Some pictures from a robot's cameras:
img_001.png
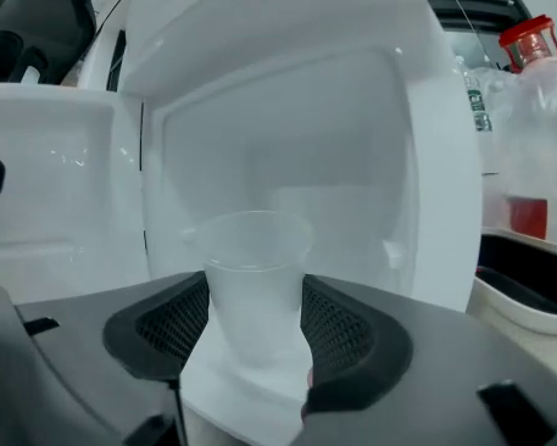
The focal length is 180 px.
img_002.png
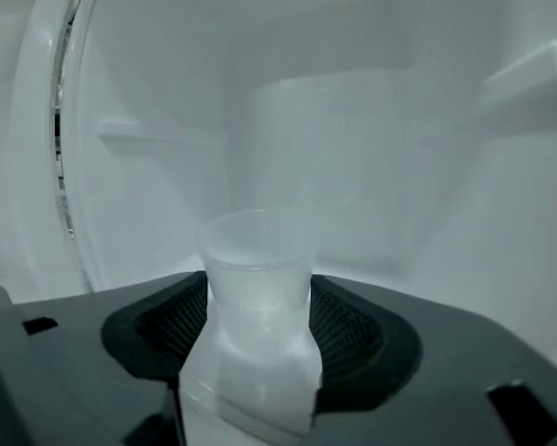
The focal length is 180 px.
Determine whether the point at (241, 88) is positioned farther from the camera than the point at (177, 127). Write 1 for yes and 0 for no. 1
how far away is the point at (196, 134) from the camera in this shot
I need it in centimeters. ~16.7 cm.
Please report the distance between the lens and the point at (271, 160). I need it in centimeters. ~19.2 cm.
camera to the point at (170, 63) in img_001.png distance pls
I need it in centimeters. ~10.7 cm.
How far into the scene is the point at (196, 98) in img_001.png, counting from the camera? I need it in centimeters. ~14.8 cm.
